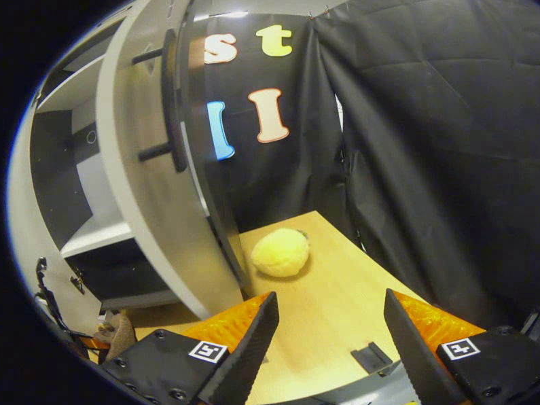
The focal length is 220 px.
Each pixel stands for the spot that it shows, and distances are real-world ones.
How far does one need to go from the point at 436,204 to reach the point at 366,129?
43.1 centimetres

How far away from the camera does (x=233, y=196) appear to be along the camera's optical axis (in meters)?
0.971

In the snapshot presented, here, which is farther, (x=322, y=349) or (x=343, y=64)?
(x=343, y=64)

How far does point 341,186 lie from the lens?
3.346 ft

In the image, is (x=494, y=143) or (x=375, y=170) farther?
(x=375, y=170)

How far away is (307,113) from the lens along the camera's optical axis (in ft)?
3.323

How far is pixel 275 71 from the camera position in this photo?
2.999 ft

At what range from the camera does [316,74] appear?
940 millimetres

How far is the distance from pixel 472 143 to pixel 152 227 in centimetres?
69.1

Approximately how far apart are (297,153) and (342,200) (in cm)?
35.2

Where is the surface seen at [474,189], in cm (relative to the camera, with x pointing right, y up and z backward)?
(56.1, 4.5, -40.6)

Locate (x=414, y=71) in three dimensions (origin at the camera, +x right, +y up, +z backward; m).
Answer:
(0.423, 0.498, -0.463)

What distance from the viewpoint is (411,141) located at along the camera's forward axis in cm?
58.1

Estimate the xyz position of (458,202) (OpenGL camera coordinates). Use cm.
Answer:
(55.6, 0.3, -47.0)

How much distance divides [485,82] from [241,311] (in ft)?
2.377

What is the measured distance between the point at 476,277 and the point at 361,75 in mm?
997

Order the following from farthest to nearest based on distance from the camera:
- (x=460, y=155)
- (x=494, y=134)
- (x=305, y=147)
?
(x=305, y=147)
(x=460, y=155)
(x=494, y=134)

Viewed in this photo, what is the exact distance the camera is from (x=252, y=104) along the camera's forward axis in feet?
3.010

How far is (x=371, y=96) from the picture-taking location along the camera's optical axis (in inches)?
26.94

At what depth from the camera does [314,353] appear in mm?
326

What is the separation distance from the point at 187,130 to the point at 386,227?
0.811 metres

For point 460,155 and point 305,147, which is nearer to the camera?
point 460,155

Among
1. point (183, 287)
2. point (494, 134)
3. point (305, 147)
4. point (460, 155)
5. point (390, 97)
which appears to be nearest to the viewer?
point (183, 287)
